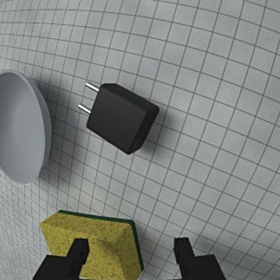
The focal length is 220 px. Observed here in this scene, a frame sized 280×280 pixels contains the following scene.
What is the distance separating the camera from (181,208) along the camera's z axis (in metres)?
0.168

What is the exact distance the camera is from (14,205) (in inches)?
10.98

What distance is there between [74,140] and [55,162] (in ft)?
0.126

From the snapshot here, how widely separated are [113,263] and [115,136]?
10.9 centimetres

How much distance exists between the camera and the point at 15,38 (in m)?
0.210

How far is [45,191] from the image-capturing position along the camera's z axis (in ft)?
0.773

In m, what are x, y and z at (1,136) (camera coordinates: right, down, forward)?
(-0.167, -0.005, 0.229)

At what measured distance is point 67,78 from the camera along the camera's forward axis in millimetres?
188

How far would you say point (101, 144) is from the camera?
0.614ft

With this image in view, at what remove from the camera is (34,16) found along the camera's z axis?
0.630 ft

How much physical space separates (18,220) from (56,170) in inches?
5.86

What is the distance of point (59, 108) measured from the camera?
19.9 centimetres

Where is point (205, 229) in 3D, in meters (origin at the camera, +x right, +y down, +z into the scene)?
(0.053, 0.072, 0.164)

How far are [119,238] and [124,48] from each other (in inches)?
5.91
